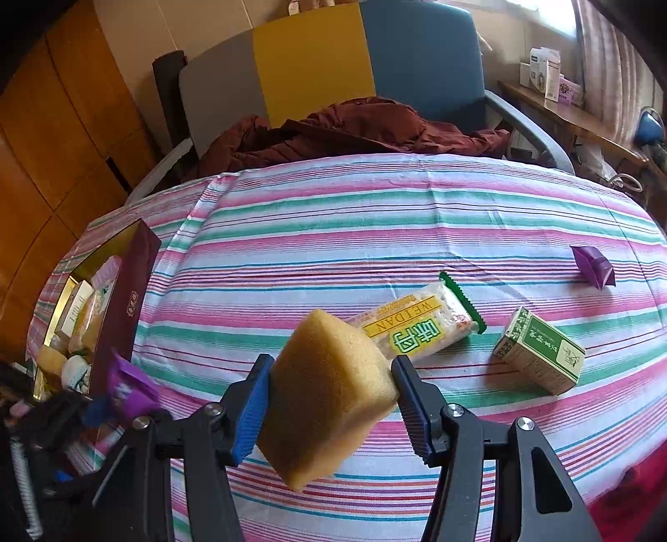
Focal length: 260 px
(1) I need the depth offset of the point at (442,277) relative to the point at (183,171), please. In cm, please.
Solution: -66.9 centimetres
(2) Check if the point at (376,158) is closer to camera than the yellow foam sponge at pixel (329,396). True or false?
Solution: false
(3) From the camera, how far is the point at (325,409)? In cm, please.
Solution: 8.7 centimetres
